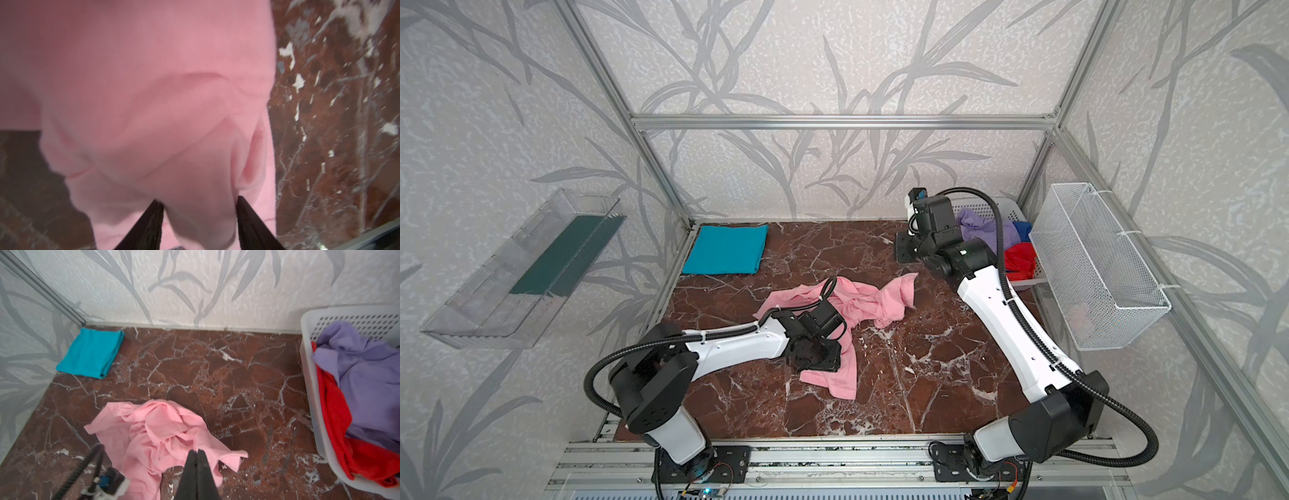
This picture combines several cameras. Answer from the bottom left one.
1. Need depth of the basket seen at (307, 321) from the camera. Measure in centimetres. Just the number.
35.1
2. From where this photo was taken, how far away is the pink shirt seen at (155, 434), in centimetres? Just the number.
34.3
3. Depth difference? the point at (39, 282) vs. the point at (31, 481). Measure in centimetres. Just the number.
12.1
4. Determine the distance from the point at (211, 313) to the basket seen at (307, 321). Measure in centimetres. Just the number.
28.0
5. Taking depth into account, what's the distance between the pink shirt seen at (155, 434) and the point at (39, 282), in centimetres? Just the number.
71.3
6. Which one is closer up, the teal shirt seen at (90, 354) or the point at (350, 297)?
point at (350, 297)
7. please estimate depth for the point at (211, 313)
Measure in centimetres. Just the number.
49.8
